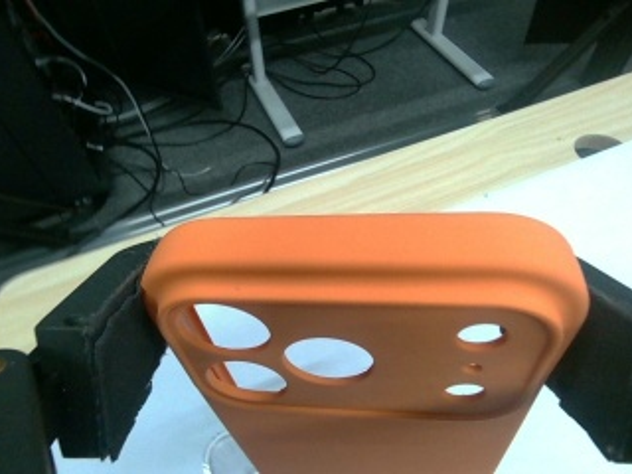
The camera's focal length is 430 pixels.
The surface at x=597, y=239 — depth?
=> 32.6 cm
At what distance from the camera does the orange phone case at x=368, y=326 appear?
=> 7.1 cm
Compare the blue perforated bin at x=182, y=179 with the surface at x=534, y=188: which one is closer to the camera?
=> I don't see any blue perforated bin in this image.
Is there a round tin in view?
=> no
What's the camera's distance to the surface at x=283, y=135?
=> 141.1 cm
